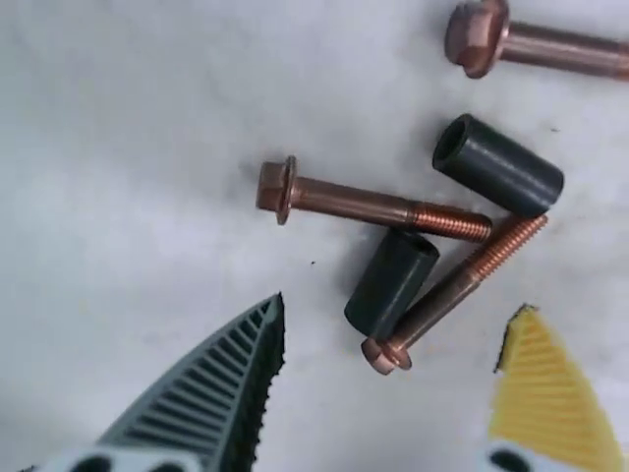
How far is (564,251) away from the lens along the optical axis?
0.16 metres

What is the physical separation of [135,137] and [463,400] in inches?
6.28

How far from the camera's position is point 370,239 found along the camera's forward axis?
15.5cm

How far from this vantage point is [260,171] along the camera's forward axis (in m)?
0.14

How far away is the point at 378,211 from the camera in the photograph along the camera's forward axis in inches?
5.67

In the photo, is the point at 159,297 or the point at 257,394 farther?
the point at 159,297

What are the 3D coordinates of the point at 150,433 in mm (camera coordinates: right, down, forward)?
(-31, 36, 82)

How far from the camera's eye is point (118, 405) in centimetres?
18.1

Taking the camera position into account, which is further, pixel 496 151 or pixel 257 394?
pixel 496 151

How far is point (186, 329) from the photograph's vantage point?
168 mm

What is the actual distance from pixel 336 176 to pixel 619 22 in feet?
0.31

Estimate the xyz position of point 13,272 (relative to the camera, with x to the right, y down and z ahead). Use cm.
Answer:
(-10.8, 1.2, 15.9)

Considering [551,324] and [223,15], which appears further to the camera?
[551,324]

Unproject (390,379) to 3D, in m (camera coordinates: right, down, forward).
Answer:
(0.030, 0.056, 0.179)

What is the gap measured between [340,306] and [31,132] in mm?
118

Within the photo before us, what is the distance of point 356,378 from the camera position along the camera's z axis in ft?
0.58

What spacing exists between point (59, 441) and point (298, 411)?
10.3cm

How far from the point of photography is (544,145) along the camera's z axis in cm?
14.4

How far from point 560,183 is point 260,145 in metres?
0.10

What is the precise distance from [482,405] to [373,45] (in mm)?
146

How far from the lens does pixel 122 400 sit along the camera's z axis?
180 millimetres
